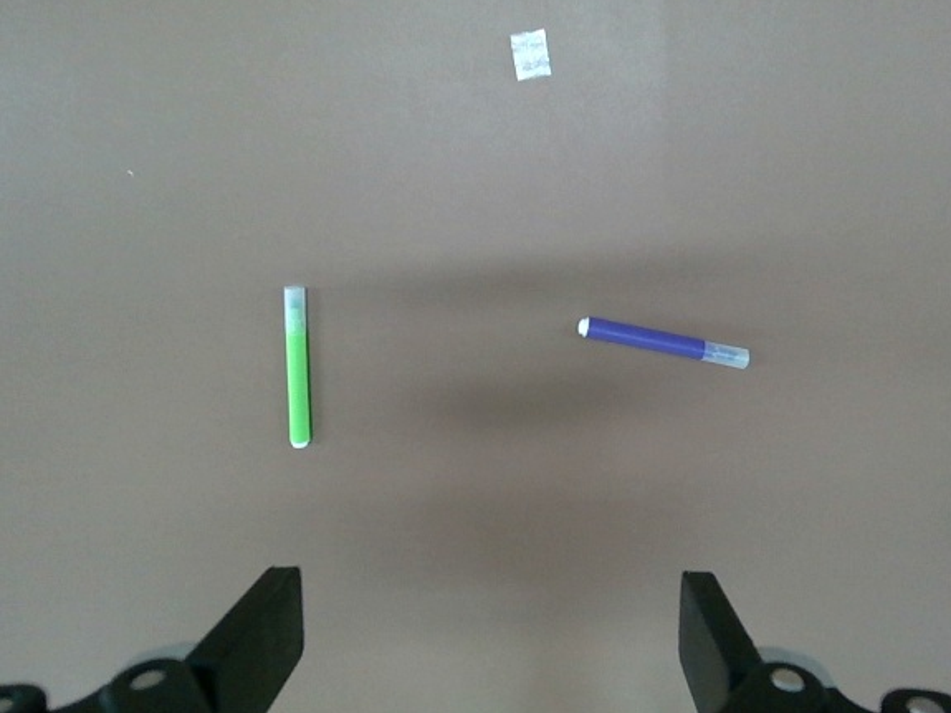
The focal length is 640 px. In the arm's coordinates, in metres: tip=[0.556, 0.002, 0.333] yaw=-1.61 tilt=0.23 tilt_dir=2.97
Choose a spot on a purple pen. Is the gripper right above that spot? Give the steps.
Purple pen: at (662, 341)
Where the gripper would land: (533, 287)
Offset right in the picture: about 0.097 m
Offset up in the picture: about -0.041 m
Picture right, in the arm's axes = (cos(yaw), sin(yaw)) = (cos(-1.61), sin(-1.61)) = (-0.039, -0.999)
Picture up, in the arm's axes = (-sin(yaw), cos(yaw)) = (0.999, -0.039)
Move = offset right * picture right + offset up * picture up = 0.097 * (-0.039, -0.999) + (-0.041) * (0.999, -0.039) = (-0.045, -0.095) m
Target = tip + move = (0.556, 0.002) + (-0.045, -0.095) = (0.511, -0.093) m
Distance to move = sqrt((-0.045)^2 + (-0.095)^2) = 0.105 m
Lined up (within 0.02 m)? 0.105 >= 0.02, so no
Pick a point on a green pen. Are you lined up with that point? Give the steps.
Green pen: at (298, 366)
Where the gripper would land: (533, 287)
Offset right in the picture: about -0.185 m
Offset up in the picture: about -0.060 m
Picture right, in the arm's axes = (cos(yaw), sin(yaw)) = (cos(-1.61), sin(-1.61)) = (-0.039, -0.999)
Picture up, in the arm's axes = (-sin(yaw), cos(yaw)) = (0.999, -0.039)
Move = offset right * picture right + offset up * picture up = -0.185 * (-0.039, -0.999) + (-0.060) * (0.999, -0.039) = (-0.053, 0.187) m
Target = tip + move = (0.556, 0.002) + (-0.053, 0.187) = (0.503, 0.189) m
Distance to move = sqrt((-0.053)^2 + 0.187^2) = 0.194 m
Lined up (within 0.02 m)? 0.194 >= 0.02, so no
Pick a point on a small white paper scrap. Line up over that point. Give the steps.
Small white paper scrap: at (530, 55)
Where the gripper would land: (533, 287)
Offset right in the picture: about 0.000 m
Offset up in the picture: about 0.162 m
Picture right, in the arm's axes = (cos(yaw), sin(yaw)) = (cos(-1.61), sin(-1.61)) = (-0.039, -0.999)
Picture up, in the arm's axes = (-sin(yaw), cos(yaw)) = (0.999, -0.039)
Move = offset right * picture right + offset up * picture up = 0.000 * (-0.039, -0.999) + 0.162 * (0.999, -0.039) = (0.162, -0.006) m
Target = tip + move = (0.556, 0.002) + (0.162, -0.006) = (0.718, -0.004) m
Distance to move = sqrt(0.162^2 + (-0.006)^2) = 0.162 m
Lined up before moving (within 0.02 m)? 0.162 >= 0.02, so no
